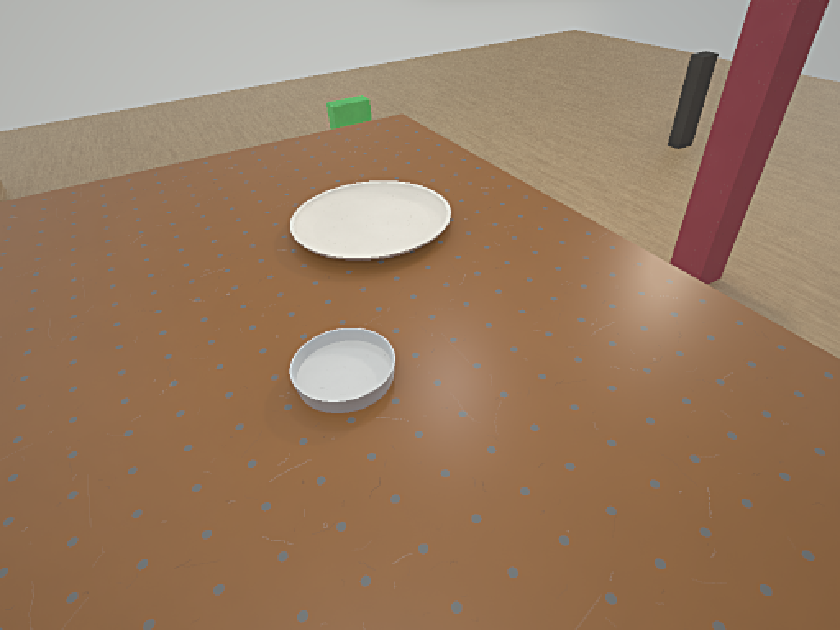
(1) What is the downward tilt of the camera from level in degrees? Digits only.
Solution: 39
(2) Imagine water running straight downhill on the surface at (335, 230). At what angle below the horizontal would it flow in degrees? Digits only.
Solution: 0
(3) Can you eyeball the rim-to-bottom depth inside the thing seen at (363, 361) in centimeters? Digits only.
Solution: 1.2
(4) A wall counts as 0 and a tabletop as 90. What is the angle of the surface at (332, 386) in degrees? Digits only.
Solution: 90
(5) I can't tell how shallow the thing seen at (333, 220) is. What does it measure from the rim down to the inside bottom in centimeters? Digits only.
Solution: 1.1
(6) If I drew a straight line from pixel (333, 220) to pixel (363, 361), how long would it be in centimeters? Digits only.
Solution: 25.2
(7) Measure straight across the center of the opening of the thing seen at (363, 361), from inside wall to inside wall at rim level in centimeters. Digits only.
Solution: 8.0
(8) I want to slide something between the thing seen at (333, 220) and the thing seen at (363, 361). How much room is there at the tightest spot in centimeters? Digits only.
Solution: 11.3
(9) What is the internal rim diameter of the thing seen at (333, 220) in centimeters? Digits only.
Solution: 17.8
